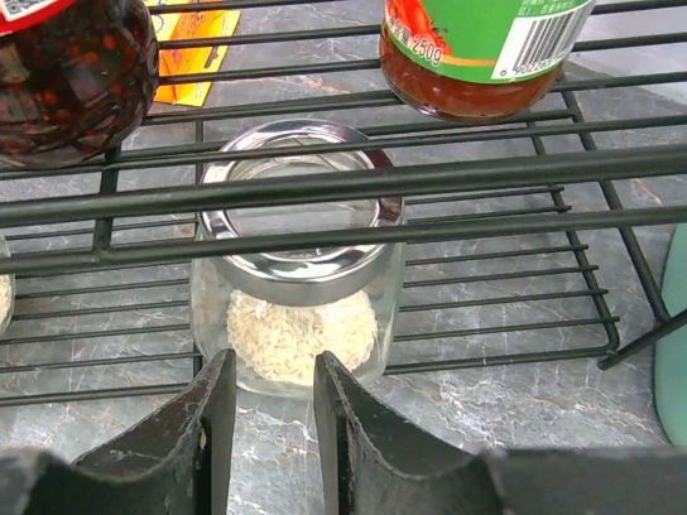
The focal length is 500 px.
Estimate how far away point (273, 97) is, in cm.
34.7
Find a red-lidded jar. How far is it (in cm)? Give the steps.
Pixel: (475, 62)
Edge pixels: (382, 61), (563, 61)
Apparent size = 563 - 382 = 181 px
Real size ≈ 4.8 cm
Depth = focal length · real size / apparent size = 500 · 4.8 / 181 = 13.3 cm
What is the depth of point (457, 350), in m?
0.262
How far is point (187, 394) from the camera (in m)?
0.109
